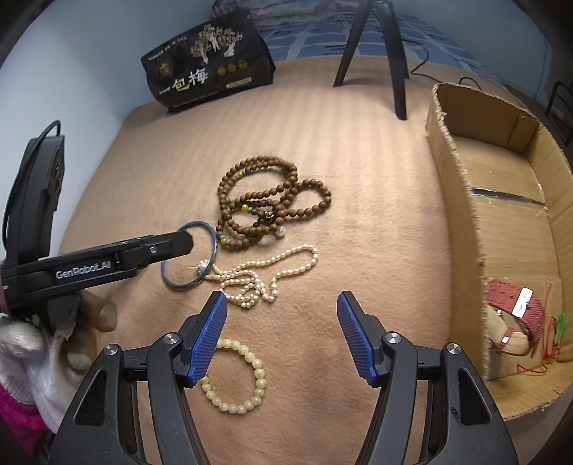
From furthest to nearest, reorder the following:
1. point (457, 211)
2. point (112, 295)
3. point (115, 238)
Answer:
point (115, 238) > point (112, 295) > point (457, 211)

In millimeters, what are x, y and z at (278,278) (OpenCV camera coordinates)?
(-2, 30, 162)

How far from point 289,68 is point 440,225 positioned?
0.369 m

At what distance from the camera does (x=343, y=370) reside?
0.401 ft

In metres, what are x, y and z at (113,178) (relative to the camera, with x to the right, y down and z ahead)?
(-0.331, -0.116, 0.328)

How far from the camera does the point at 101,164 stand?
39.8 centimetres

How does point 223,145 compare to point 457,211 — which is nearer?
point 457,211

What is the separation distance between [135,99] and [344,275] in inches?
28.82

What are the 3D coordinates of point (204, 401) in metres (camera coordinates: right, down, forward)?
(-0.062, 0.132, 0.133)

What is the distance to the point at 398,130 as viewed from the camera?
0.644 feet

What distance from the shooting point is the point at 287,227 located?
7.07 inches

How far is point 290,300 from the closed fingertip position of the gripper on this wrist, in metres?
0.025

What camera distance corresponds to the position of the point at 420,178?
0.165 m

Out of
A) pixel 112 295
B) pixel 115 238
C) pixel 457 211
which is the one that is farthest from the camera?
pixel 115 238

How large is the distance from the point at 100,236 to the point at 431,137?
45.6cm

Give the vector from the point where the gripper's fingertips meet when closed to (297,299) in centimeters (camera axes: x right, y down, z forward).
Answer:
(0.9, 0.8, 2.2)

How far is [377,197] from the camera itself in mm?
169

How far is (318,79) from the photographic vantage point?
0.917 feet

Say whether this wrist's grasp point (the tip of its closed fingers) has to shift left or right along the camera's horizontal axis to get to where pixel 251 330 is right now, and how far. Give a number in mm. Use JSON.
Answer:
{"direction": "left", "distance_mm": 23}

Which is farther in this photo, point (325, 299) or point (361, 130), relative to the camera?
point (361, 130)

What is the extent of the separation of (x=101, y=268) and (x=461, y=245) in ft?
0.692

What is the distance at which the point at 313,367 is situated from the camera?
0.421 ft

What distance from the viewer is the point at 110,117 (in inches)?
15.88

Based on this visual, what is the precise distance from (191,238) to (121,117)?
0.592m

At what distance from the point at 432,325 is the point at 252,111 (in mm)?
323

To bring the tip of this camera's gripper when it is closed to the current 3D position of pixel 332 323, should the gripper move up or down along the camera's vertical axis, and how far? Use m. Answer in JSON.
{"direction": "down", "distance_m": 0.021}

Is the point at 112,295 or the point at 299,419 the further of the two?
the point at 112,295
